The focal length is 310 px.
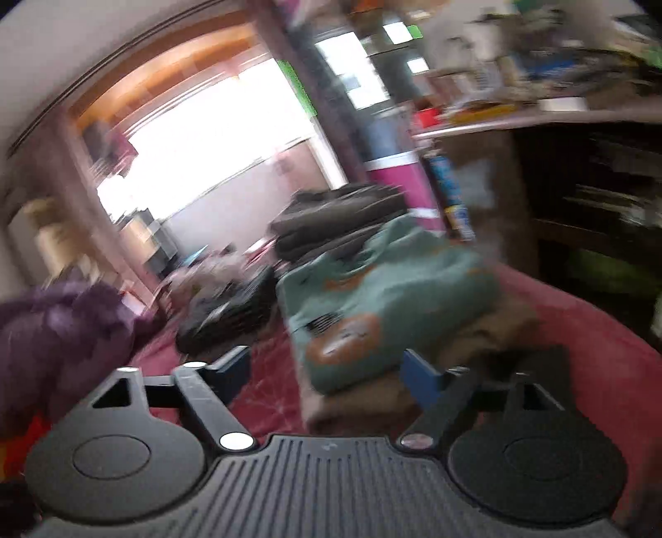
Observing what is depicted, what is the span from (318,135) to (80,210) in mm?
1942

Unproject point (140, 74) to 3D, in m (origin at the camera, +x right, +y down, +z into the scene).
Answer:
(-1.643, -1.796, 1.865)

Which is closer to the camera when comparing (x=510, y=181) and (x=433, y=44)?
(x=510, y=181)

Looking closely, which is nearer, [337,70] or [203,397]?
[203,397]

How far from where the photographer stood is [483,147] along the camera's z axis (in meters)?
0.772

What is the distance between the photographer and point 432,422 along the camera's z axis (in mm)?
62

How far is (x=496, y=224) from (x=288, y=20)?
6.611 ft

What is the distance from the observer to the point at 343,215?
0.459 m

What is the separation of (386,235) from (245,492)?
37.6 cm

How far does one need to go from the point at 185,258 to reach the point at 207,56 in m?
2.303

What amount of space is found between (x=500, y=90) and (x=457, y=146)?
11.15 inches

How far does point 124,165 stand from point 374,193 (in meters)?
3.086

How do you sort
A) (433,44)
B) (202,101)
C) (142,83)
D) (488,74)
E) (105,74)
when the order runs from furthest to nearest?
(202,101) > (142,83) > (105,74) > (433,44) > (488,74)

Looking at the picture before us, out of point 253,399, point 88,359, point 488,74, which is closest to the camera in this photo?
point 253,399

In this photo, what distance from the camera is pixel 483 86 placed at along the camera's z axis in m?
0.964

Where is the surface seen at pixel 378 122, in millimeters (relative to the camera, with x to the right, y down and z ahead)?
(322, -1011, 1775)

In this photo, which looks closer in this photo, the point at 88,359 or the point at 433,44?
the point at 88,359

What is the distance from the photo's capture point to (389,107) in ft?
5.288

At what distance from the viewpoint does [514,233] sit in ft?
2.783

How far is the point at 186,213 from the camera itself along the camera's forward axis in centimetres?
319.2

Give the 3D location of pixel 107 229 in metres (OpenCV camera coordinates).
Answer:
(-1.717, -0.389, 1.924)

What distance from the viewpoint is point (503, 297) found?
26.3 cm

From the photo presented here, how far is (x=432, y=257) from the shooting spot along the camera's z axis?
326mm
